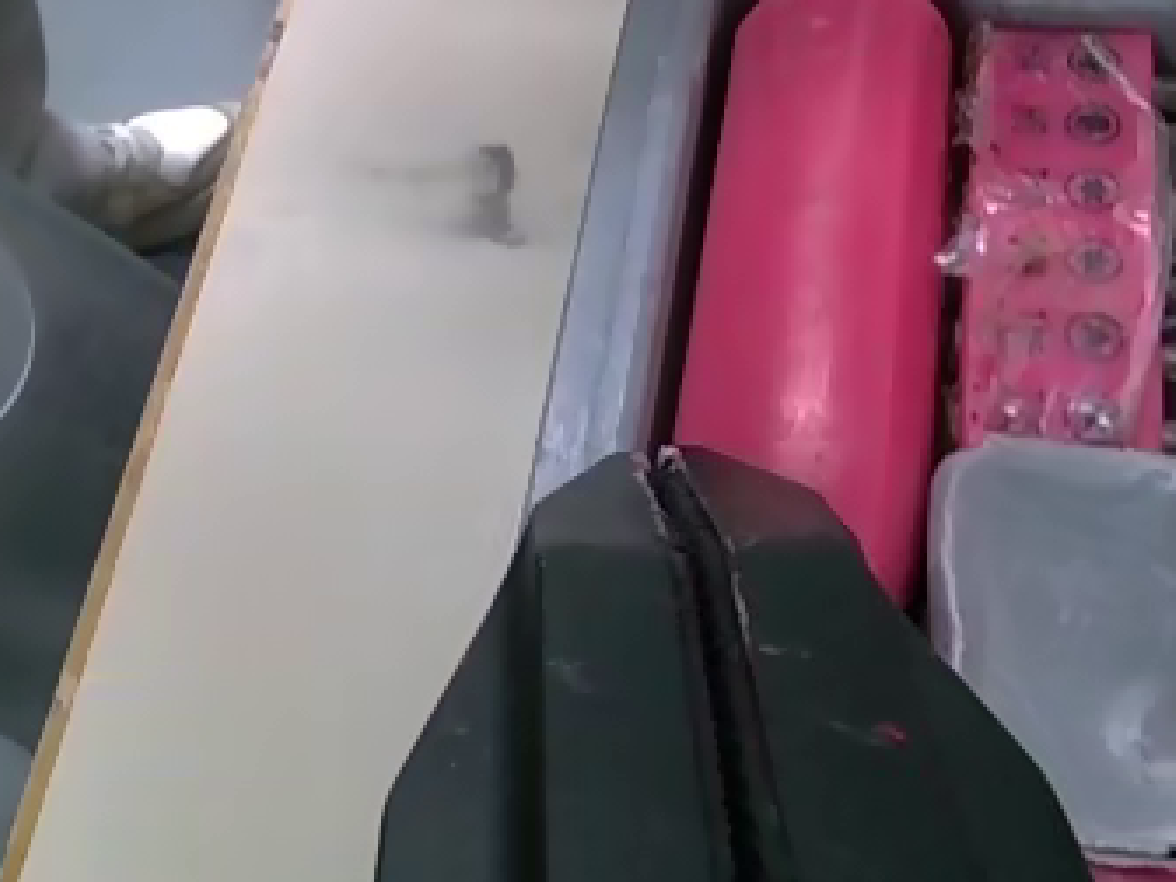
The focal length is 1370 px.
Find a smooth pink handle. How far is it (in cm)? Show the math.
Location: (810, 365)
Edges: (702, 263), (939, 290)
Size in the image = sqrt((939 - 702)^2 + (290 - 263)^2) = 239 px
True size ≈ 2.0 cm
Distance = focal length * true size / size in the image = 1370 * 2.0 / 239 = 11.5 cm
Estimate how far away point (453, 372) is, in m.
0.134
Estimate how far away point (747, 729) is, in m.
0.063
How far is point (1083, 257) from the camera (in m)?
0.114
